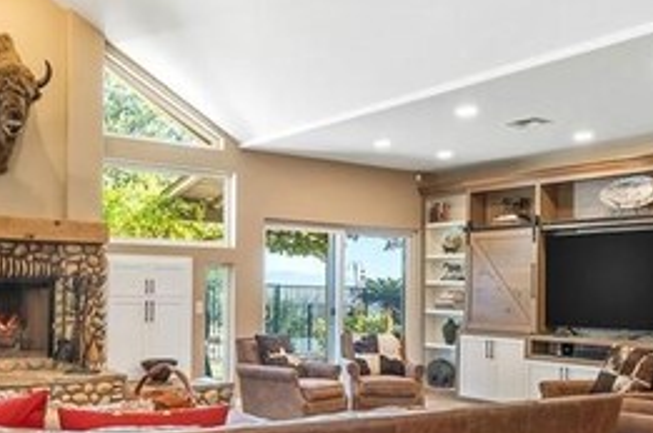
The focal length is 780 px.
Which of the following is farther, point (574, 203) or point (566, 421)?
point (574, 203)

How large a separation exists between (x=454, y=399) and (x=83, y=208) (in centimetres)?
483

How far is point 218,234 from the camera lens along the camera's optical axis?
8.29 meters

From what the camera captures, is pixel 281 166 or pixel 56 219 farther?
pixel 281 166

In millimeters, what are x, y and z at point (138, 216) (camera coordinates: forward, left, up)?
(7797, 1936, -5)

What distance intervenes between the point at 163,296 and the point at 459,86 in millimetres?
3482

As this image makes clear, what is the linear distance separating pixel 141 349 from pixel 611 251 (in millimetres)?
4789

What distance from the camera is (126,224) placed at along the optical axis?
771 cm

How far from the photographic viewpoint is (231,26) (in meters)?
6.43

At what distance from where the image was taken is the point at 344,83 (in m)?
6.69

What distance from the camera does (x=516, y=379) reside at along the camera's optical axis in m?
8.62

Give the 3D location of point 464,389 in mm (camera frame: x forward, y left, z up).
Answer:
(9175, -1544, -2017)

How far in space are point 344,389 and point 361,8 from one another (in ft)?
10.0

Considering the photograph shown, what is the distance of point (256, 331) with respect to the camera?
27.5 ft

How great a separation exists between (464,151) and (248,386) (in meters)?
3.56

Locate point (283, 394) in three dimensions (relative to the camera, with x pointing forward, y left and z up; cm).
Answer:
(631, 37, -147)

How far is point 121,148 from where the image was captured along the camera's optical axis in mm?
7625

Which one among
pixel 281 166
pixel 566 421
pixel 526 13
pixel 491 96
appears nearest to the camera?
pixel 566 421

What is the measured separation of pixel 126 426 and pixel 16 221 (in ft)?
16.0

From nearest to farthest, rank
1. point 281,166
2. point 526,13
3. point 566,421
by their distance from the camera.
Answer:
point 566,421 → point 526,13 → point 281,166

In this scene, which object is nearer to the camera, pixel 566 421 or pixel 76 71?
pixel 566 421

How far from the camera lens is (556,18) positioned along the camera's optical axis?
17.1ft

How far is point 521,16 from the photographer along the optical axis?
5.29 meters
